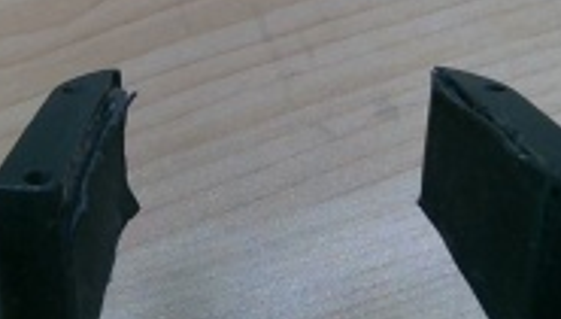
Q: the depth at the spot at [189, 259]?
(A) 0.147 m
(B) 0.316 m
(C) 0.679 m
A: (A) 0.147 m
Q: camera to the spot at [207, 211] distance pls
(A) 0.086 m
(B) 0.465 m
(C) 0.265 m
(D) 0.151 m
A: (D) 0.151 m
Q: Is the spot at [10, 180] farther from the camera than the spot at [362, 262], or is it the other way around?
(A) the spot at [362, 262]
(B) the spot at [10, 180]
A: (A) the spot at [362, 262]
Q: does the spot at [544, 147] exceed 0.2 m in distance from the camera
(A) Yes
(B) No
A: (B) No
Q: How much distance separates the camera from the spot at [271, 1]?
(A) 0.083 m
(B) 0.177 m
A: (B) 0.177 m
